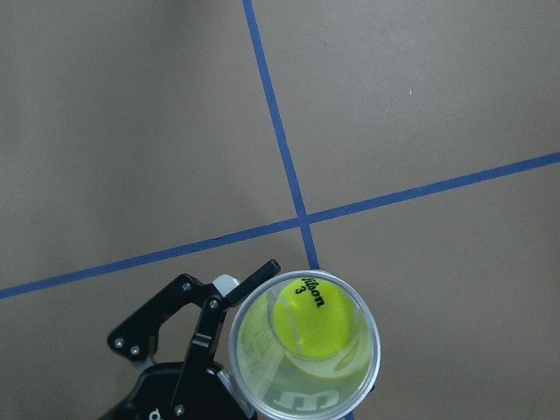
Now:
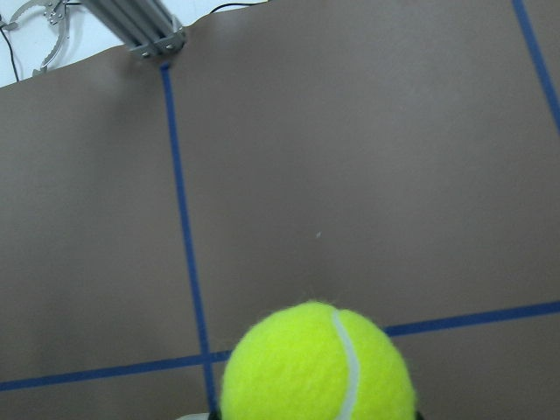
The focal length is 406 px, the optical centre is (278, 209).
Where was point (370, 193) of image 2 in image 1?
[457, 51]
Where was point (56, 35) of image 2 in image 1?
out of view
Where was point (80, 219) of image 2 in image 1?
[144, 98]
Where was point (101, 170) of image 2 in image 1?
[164, 46]
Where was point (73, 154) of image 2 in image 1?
[128, 32]
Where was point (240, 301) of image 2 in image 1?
[334, 162]
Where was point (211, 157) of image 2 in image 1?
[288, 26]
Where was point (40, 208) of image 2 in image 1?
[95, 91]
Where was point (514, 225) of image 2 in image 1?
out of view
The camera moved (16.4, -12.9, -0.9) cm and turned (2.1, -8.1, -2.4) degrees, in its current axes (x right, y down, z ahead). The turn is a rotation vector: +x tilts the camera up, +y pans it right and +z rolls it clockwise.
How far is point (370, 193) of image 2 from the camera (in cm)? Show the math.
In image 1: (457, 51)
Lens distortion: small
Corrected for the turn = (457, 51) rotated by (-2.1, 8.1, 2.4) degrees = (534, 66)
Disparity in x = 534 - 370 = 164 px
Pixels from centre = 534 - 278 = 256 px
Depth = (focal length · move right - pixels from centre · move ahead) / disparity = (406 · 16.4 - 256 · (-0.9)) / 164 = (6658.4 - (-230.4)) / 164 = 6888.8 / 164 = 42.0 cm
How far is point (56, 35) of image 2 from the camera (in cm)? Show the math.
In image 1: out of view, so can't triangulate
Depth by eye ≈ 72.7 cm
